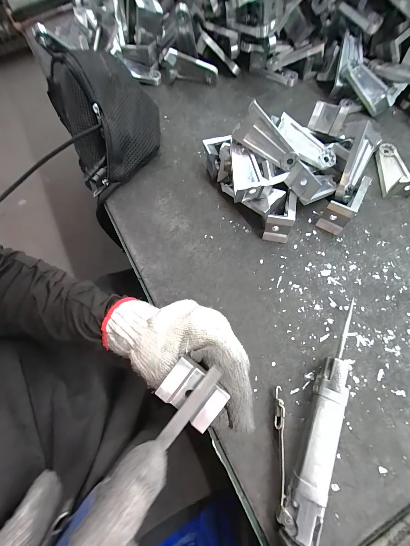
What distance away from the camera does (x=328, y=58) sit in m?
0.41

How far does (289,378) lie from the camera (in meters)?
0.24

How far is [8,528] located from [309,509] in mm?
208

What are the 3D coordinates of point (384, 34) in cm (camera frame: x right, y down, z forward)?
(30.9, -41.0, 38.8)

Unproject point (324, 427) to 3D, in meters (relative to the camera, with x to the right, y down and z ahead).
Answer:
(0.107, 0.139, 0.202)

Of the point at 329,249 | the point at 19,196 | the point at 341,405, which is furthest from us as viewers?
the point at 19,196

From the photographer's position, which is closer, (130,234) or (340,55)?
(130,234)

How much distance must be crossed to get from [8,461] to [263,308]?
0.833 ft

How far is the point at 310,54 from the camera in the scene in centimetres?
40.9

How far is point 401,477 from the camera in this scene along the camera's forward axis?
20.5 cm

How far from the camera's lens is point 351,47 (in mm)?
376

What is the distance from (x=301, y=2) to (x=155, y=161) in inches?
14.50

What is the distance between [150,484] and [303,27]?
0.65 m

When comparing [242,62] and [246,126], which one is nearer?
[246,126]

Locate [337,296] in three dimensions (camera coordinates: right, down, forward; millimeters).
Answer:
(159, 29, 272)

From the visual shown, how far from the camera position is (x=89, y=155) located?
0.35 m

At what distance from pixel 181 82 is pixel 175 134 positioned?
0.473ft

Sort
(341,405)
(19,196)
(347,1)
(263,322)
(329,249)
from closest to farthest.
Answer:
1. (341,405)
2. (263,322)
3. (329,249)
4. (347,1)
5. (19,196)

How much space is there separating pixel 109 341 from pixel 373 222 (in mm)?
361

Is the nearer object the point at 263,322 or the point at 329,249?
the point at 263,322

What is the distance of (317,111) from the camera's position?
312 mm

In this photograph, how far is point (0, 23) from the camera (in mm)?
1551

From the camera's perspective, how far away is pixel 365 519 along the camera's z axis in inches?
7.67
